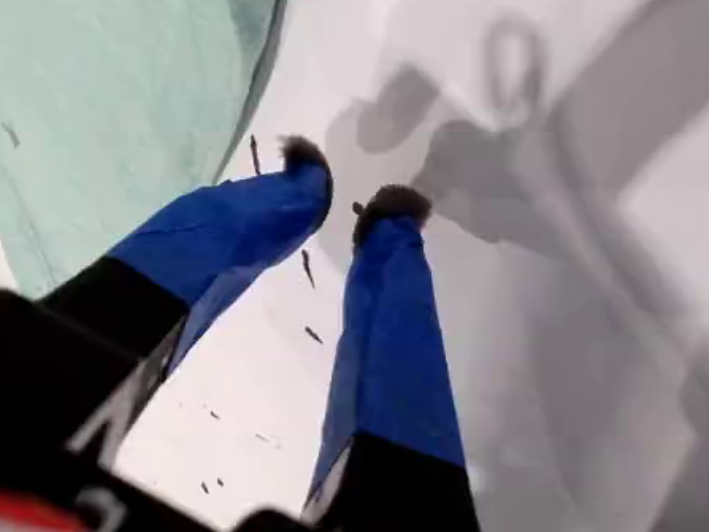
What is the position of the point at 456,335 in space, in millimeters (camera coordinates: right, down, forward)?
(25, 17, 187)

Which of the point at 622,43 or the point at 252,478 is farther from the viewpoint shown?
the point at 252,478

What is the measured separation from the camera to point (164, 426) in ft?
0.908

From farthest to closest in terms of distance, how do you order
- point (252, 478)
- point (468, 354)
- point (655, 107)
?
point (252, 478) > point (468, 354) > point (655, 107)

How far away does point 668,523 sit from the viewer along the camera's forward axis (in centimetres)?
16.2

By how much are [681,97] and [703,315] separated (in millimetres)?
41

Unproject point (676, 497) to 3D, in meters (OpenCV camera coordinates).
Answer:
(0.066, 0.048, 0.160)

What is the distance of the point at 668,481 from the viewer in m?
0.160

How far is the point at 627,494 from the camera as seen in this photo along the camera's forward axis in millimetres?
167

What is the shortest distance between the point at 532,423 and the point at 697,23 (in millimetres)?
91

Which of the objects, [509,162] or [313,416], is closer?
[509,162]

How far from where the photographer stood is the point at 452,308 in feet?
0.610

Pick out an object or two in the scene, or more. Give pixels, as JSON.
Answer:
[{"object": "shirt", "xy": [95, 46]}]

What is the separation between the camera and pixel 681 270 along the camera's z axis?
14.9 cm

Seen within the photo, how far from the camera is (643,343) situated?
0.516 feet

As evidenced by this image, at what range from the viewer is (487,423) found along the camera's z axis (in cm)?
18.7

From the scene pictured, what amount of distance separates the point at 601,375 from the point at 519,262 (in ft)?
0.097

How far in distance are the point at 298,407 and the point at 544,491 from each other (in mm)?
77
